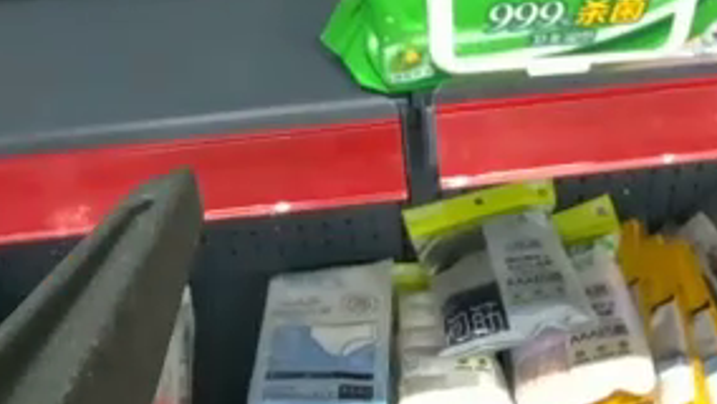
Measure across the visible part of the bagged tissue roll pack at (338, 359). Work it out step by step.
Physical size ~ 12.4 cm
Opposite edges: (256, 359), (390, 359)
Size in the image = 390 - 256 = 134 px
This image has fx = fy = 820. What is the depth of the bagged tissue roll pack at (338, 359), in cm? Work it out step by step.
Depth = focal length * physical size / size in the image = 820 * 12.4 / 134 = 75.9 cm
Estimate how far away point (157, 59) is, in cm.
42.7
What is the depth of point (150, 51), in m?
0.43
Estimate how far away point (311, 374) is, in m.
0.76
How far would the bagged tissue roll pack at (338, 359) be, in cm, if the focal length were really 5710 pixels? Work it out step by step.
Depth = focal length * physical size / size in the image = 5710 * 12.4 / 134 = 528.4 cm
